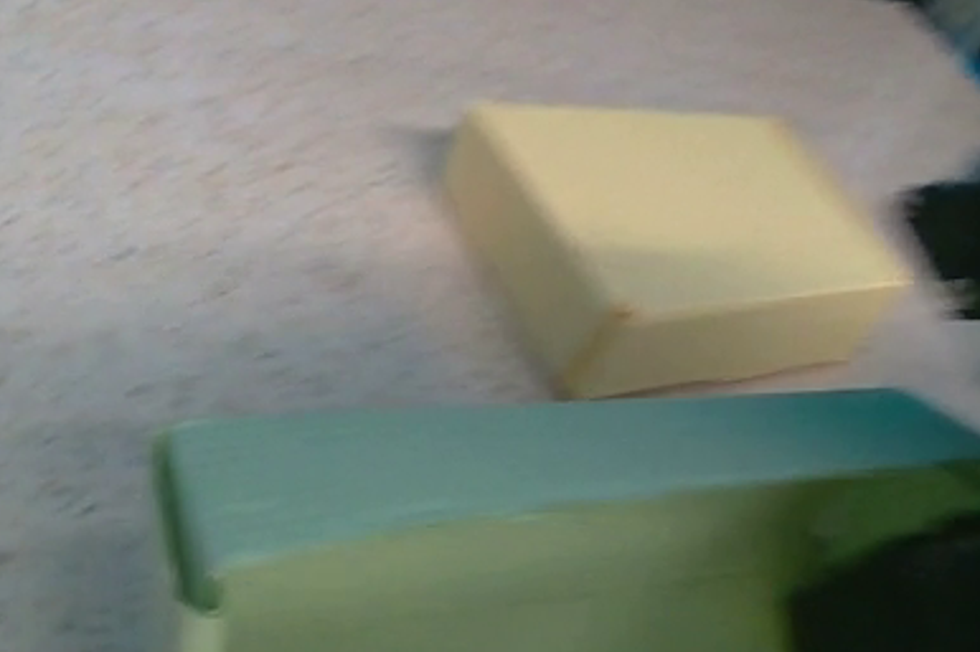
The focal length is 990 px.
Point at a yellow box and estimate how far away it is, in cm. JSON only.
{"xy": [668, 249], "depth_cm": 32.7}
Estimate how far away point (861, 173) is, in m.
0.526
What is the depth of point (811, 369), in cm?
38.7
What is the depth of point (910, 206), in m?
0.172
